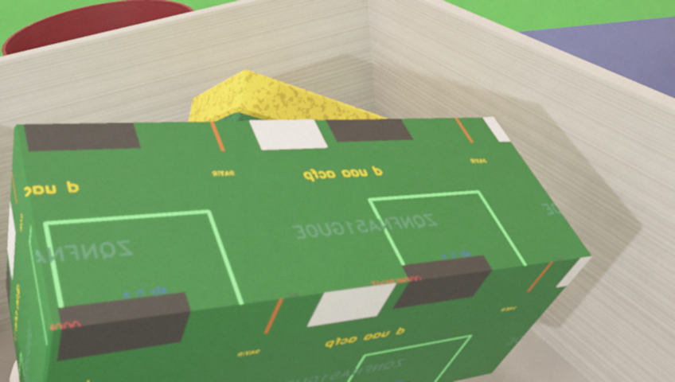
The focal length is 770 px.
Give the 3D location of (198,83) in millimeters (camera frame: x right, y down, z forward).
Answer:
(-84, -66, 468)

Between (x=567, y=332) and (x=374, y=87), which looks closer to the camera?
(x=567, y=332)

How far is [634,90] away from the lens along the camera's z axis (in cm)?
31.0

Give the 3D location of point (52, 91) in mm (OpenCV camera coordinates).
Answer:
(-160, -55, 430)

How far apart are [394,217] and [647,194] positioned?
0.424 ft

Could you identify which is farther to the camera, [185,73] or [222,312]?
[185,73]

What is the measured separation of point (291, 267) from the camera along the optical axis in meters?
0.223

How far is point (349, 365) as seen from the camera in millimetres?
265

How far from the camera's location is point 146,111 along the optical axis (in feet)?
1.510

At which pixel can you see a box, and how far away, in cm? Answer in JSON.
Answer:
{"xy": [277, 251], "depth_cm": 22.6}

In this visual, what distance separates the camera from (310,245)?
23.2 cm

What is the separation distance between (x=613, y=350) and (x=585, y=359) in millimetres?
26

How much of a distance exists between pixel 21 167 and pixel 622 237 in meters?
0.251

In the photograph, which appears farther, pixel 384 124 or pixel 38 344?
pixel 384 124

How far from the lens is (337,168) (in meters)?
0.260

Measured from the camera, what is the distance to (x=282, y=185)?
24.6 centimetres

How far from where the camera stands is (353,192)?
0.255 meters

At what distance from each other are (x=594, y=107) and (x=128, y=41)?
257mm
